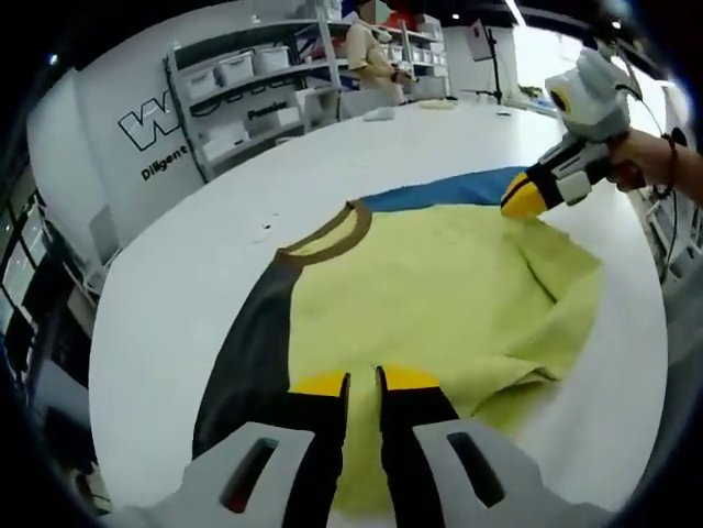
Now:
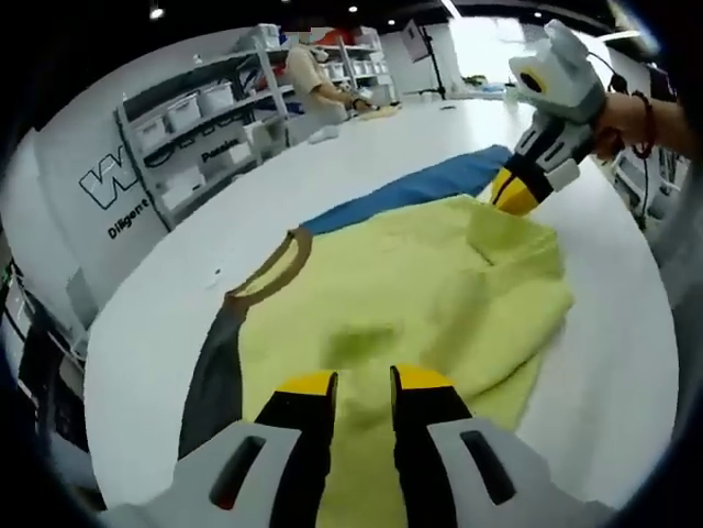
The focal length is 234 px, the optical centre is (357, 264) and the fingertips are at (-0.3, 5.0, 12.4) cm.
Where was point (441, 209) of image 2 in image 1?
[497, 214]
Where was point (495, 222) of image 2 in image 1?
[544, 236]
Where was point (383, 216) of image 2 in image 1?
[442, 208]
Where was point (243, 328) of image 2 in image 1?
[296, 285]
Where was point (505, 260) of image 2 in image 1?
[546, 272]
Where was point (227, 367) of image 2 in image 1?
[277, 322]
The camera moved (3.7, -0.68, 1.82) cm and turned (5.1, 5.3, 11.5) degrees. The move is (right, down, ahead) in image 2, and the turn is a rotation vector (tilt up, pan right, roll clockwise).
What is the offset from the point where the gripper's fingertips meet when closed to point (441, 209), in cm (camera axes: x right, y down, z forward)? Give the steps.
Match in image 1: (497, 214)
Lens distortion: too large to triangulate
Depth by eye ≈ 26.9 cm
Right of the camera ≈ 10.3 cm
Down from the camera ≈ -6.7 cm
Offset = (right, down, depth) - fingertips = (10.3, -6.7, 26.9) - (-0.3, 5.0, 12.4) = (10.6, -11.7, 14.5) cm
Is that point where the fingertips would close? no
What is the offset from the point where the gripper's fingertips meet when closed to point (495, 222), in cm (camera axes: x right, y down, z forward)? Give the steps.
Match in image 1: (544, 236)
Lens distortion: too large to triangulate
Depth by eye ≈ 19.5 cm
Right of the camera ≈ 13.4 cm
Down from the camera ≈ -4.0 cm
Offset = (right, down, depth) - fingertips = (13.4, -4.0, 19.5) - (-0.3, 5.0, 12.4) = (13.7, -9.0, 7.1) cm
Is that point where the fingertips would close? no
